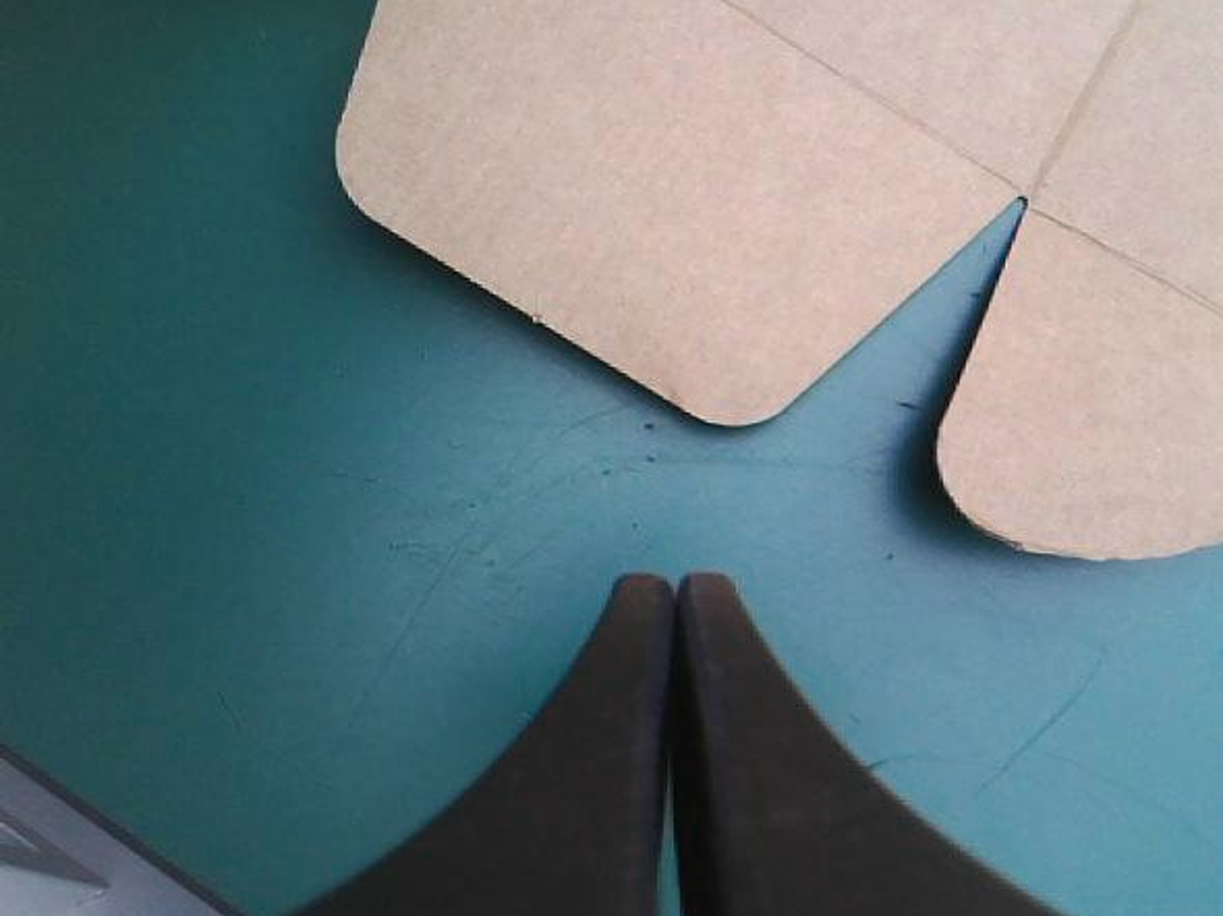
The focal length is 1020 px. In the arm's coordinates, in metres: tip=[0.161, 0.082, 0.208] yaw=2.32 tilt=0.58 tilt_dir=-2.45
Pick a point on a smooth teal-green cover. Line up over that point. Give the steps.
Smooth teal-green cover: at (324, 504)
Where the gripper would land: (641, 627)
Offset right in the image ≈ -0.079 m
Offset up in the image ≈ 0.028 m
Image right, in the arm's axes = (cos(yaw), sin(yaw)) = (cos(2.32), sin(2.32)) = (-0.681, 0.732)
Image up, in the arm's axes = (-sin(yaw), cos(yaw)) = (-0.732, -0.681)
Move = offset right · image right + offset up · image up = -0.079 · (-0.681, 0.732) + 0.028 · (-0.732, -0.681) = (0.033, -0.077) m
Goal = tip + move = (0.161, 0.082) + (0.033, -0.077) = (0.194, 0.005) m
Distance to move = √(0.033² + (-0.077)²) = 0.084 m
Lined up before moving (within 0.02 m)? 0.084 ≥ 0.02, so no
